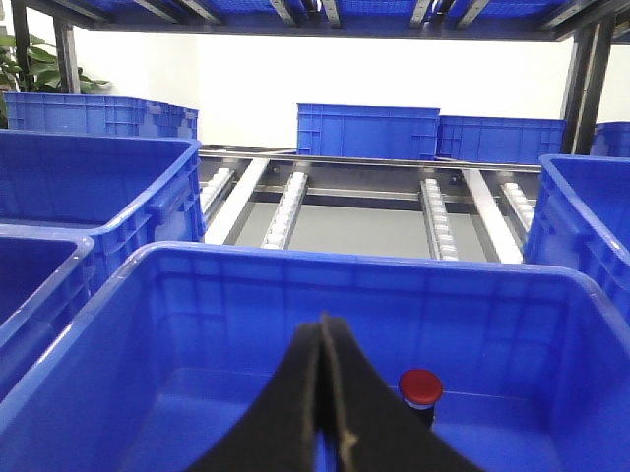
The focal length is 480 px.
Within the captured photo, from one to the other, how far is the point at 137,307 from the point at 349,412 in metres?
0.426

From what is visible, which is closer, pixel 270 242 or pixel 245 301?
pixel 245 301

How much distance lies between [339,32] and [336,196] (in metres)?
1.111

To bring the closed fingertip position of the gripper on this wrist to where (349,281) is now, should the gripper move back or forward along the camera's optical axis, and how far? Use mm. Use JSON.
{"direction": "forward", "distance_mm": 359}

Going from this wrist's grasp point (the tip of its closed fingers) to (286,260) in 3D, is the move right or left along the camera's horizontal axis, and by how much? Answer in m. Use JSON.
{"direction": "left", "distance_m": 0.027}

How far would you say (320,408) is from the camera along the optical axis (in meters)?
0.091

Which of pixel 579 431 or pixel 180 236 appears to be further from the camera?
pixel 180 236

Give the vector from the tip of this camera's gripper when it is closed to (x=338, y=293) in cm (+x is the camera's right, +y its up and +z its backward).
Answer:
(2.3, -3.7, -36.7)

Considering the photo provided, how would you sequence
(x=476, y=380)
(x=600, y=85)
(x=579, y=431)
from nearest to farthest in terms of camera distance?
(x=579, y=431) < (x=476, y=380) < (x=600, y=85)

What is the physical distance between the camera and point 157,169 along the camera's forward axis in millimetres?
806

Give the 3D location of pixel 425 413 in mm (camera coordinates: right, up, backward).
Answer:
(102, -170, -439)

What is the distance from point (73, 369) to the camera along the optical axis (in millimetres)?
361

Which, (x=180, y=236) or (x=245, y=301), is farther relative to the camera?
(x=180, y=236)

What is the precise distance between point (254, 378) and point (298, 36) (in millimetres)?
1749

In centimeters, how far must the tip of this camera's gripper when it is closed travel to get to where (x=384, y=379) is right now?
44.1

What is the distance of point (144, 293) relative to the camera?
1.559 feet

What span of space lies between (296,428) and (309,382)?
14 mm

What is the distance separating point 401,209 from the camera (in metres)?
1.142

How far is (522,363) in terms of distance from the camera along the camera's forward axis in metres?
0.501

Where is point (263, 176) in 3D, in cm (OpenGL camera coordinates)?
(-11.1, 11.0, -110.5)

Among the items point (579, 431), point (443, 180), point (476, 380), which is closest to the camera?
point (579, 431)

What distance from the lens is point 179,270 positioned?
49.3 centimetres

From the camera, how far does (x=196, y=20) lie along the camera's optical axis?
2016 millimetres

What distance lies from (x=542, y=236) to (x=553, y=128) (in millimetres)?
1231

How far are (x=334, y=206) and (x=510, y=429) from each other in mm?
712

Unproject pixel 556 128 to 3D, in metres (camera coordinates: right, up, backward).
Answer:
(0.882, 0.348, -1.762)

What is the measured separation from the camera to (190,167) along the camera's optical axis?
2.416 feet
